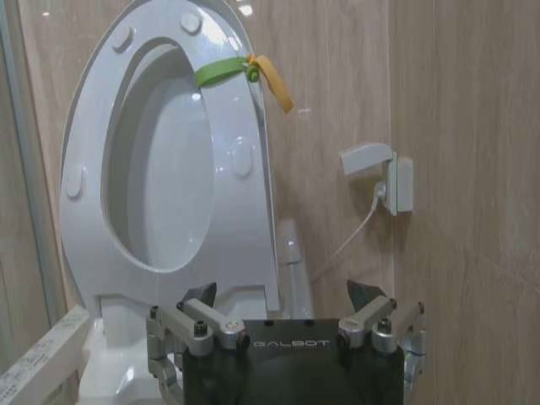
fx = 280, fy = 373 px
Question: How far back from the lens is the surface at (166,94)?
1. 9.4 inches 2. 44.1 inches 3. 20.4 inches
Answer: 3.

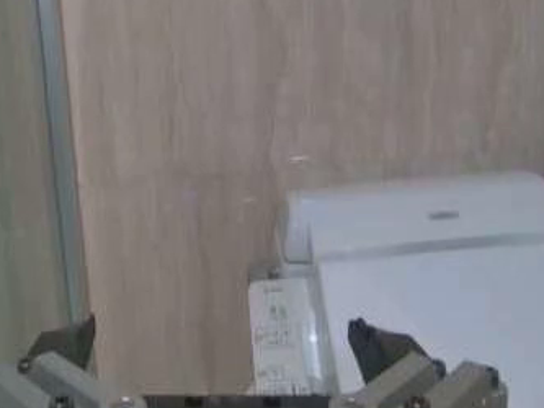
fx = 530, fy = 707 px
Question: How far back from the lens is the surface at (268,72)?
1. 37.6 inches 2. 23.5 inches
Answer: 1.

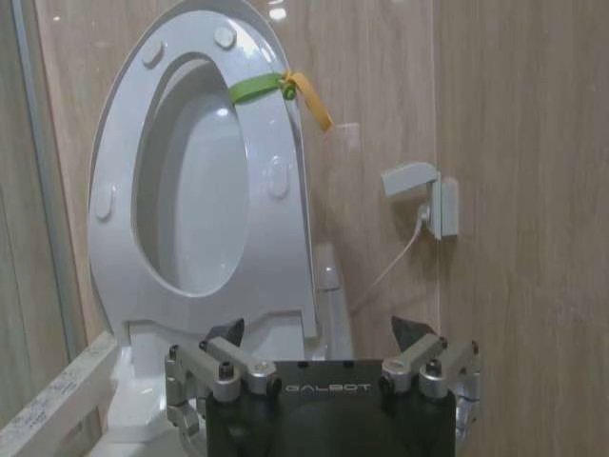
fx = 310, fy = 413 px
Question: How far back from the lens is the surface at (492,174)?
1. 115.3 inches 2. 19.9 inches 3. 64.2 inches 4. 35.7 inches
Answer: 2.

